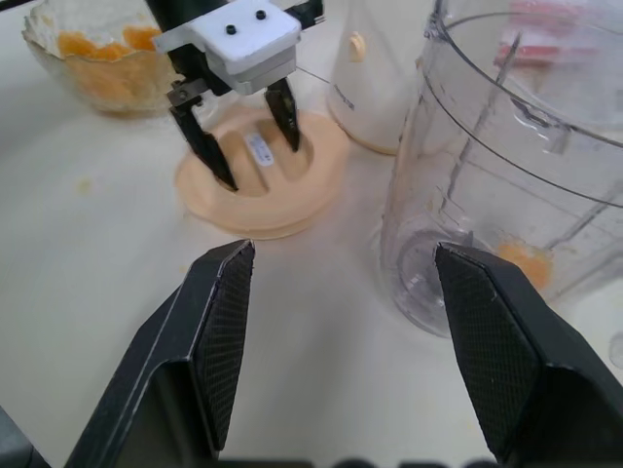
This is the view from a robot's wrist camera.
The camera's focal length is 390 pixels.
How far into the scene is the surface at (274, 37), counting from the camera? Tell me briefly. 0.190 meters, roughly.
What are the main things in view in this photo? Clear container, round peach lid, glass bowl with orange bits, pale jug-like container, grippers
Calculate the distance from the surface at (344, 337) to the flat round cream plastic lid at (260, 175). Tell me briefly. The distance is about 0.139 meters.
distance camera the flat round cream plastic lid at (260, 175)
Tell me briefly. I'd say 0.302 meters.
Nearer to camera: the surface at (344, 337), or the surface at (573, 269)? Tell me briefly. The surface at (573, 269) sits closer.
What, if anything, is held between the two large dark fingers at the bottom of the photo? Nothing is held between them.
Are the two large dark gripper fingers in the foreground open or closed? They are open, with a wide gap between them.
